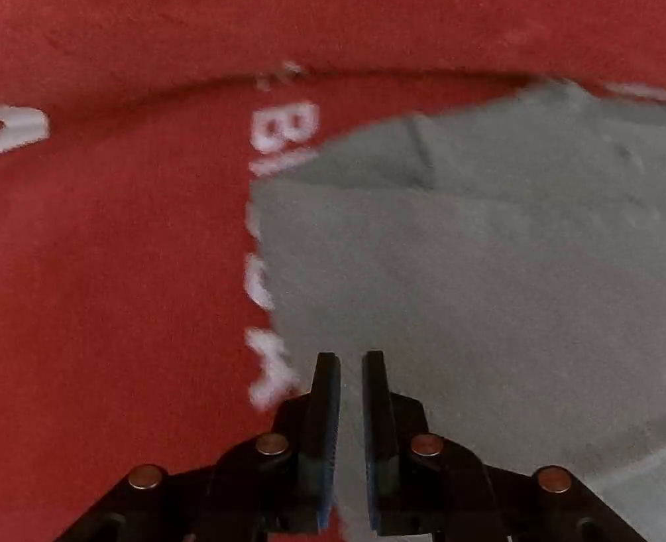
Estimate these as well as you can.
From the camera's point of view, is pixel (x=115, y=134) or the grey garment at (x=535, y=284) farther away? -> Pixel (x=115, y=134).
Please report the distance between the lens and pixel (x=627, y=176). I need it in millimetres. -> 188 millimetres.
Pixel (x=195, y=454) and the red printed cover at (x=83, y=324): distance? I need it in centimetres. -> 8.7 centimetres.
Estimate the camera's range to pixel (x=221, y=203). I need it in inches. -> 7.6 inches.
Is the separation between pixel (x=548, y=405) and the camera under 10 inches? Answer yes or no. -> Yes.
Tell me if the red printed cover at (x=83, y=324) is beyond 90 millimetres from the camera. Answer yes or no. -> Yes.
